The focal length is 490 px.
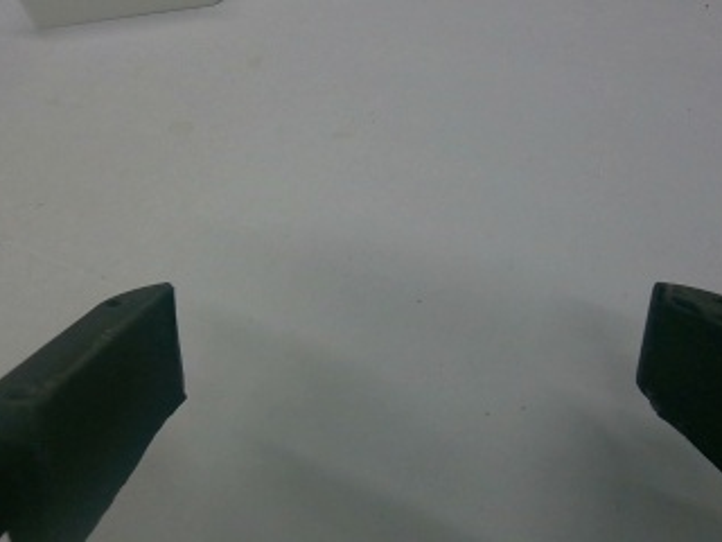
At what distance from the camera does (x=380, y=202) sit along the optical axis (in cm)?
14.7

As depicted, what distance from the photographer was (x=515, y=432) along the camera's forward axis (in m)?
0.107

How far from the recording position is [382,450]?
107mm

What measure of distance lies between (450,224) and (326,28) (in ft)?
0.375

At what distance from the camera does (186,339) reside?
0.416 feet

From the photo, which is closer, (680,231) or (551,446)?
(551,446)

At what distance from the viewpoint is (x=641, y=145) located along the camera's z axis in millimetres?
150

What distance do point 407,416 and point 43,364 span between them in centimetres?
7.3

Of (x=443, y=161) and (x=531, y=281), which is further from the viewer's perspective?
(x=443, y=161)

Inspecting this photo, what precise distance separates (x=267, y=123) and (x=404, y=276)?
0.263 ft

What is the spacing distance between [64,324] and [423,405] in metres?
0.098

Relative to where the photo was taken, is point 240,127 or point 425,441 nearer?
point 425,441

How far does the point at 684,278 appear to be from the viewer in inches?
4.88

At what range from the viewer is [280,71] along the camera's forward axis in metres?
0.189

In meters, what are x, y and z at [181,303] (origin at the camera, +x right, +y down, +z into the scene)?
(-0.049, 0.009, 0.133)

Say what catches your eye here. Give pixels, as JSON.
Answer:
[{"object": "power strip", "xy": [109, 7]}]

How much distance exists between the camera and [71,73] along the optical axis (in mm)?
202

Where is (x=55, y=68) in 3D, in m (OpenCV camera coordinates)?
(-0.129, -0.085, 0.205)
